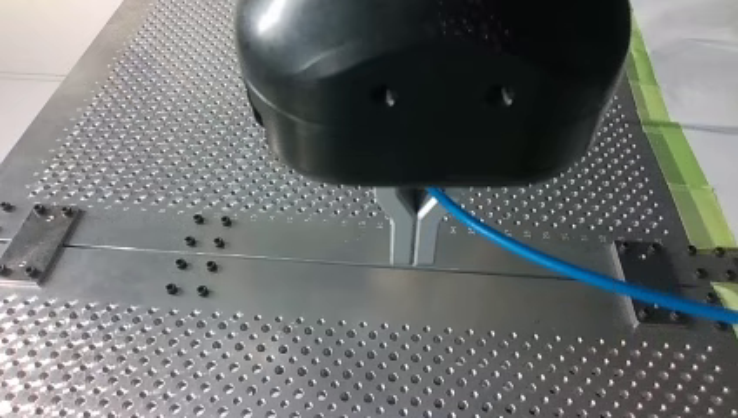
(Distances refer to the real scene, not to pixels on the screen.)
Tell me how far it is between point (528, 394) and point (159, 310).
I get 34.4 cm.
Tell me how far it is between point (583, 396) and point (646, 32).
I get 66.2 cm.
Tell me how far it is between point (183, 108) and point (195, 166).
I get 11.6 cm.
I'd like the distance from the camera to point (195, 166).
I'd say 63.0 cm.
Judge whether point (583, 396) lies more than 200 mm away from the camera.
yes
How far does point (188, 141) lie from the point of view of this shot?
Around 65.7 cm.
